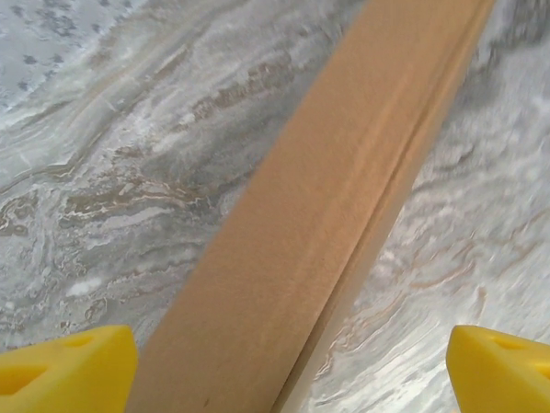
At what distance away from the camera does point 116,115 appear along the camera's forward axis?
1.302 feet

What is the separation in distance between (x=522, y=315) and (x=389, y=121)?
204mm

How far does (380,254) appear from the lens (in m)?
0.285

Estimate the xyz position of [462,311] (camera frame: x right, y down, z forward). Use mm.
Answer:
(136, 76, 257)

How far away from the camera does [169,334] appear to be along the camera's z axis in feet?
0.396

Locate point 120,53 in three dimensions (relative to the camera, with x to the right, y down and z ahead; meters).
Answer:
(-0.185, -0.184, 0.438)

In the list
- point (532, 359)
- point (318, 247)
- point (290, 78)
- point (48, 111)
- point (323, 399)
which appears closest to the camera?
point (532, 359)

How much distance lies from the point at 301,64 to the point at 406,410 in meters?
0.327

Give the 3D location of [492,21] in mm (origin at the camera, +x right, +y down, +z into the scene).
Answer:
(222, -189, 360)

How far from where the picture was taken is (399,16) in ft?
0.532

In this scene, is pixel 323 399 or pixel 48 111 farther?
pixel 48 111

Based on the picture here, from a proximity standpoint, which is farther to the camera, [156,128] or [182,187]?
[156,128]

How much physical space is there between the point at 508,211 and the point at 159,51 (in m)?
0.400

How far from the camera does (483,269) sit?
266mm

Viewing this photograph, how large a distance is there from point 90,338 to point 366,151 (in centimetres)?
10.6

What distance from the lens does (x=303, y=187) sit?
0.442 feet

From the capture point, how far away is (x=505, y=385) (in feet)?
0.223

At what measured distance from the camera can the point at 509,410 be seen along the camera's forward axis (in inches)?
2.61

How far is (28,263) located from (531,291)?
42.4 centimetres

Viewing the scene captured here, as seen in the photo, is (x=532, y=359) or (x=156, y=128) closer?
(x=532, y=359)

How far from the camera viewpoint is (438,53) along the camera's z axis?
149mm

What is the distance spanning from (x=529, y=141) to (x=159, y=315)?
1.131 ft

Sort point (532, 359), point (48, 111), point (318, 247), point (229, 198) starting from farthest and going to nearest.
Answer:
1. point (48, 111)
2. point (229, 198)
3. point (318, 247)
4. point (532, 359)
